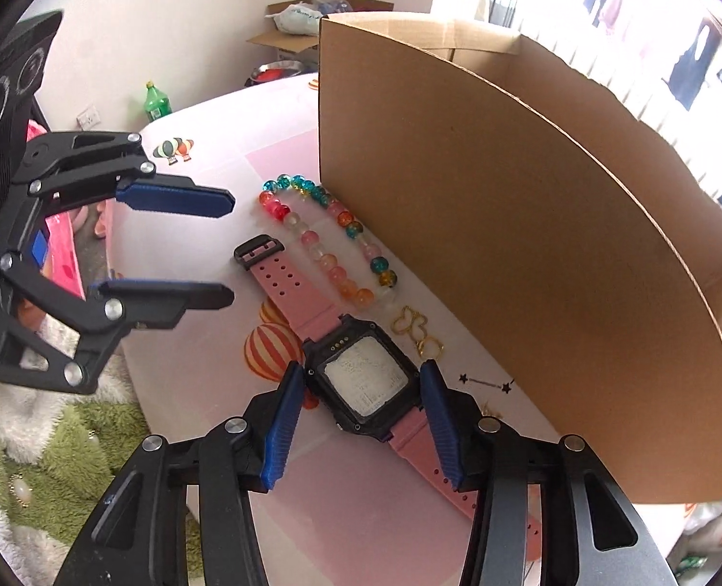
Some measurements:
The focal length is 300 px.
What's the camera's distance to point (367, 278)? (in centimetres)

Depth: 16.6 centimetres.

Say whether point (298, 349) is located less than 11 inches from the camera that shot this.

Yes.

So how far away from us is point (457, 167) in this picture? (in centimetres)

10.4 centimetres from the camera.

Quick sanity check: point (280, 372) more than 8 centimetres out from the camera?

Yes.

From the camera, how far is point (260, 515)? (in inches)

Roughly 4.2 inches.

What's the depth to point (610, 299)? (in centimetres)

7.6 centimetres.

